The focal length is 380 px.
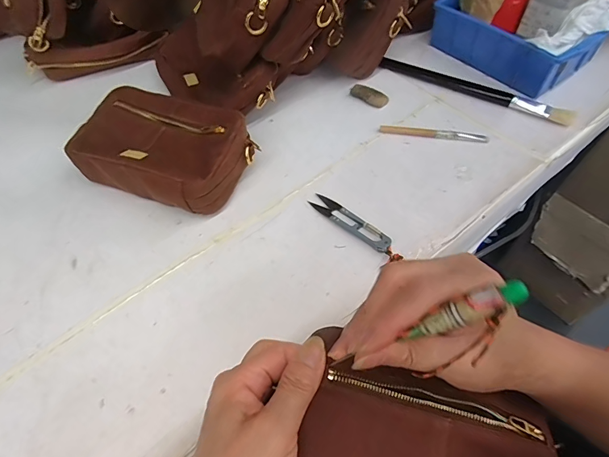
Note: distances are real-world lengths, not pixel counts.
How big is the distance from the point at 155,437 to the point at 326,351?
6.77 inches

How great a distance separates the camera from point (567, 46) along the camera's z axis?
46.2cm

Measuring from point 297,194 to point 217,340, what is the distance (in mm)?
181

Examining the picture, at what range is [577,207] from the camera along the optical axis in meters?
0.856

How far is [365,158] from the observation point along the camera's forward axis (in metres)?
0.459

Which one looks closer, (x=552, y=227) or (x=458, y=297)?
(x=458, y=297)

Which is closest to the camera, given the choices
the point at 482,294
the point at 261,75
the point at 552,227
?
the point at 482,294

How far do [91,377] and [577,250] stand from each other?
99.9 centimetres

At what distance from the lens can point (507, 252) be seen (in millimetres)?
1030

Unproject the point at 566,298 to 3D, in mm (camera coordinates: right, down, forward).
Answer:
(746, 198, 1085)

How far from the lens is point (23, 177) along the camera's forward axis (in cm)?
48.6

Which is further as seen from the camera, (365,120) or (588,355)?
(365,120)

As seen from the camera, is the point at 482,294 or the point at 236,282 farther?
the point at 236,282

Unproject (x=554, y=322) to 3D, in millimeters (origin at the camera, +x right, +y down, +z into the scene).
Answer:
(774, 290, 1180)

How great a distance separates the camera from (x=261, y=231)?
1.338ft

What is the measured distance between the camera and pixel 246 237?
40.5 cm

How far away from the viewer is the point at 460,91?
51.2 centimetres

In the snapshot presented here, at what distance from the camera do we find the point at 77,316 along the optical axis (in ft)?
1.202

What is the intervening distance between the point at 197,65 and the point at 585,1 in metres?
0.508

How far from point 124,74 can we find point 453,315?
590 millimetres

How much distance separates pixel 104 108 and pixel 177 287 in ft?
0.811

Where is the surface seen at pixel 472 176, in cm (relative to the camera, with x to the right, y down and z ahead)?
(19.1, -5.9, 43.1)

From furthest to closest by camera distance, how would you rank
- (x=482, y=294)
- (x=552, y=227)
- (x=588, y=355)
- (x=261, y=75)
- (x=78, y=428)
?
(x=552, y=227) > (x=261, y=75) > (x=78, y=428) > (x=588, y=355) > (x=482, y=294)
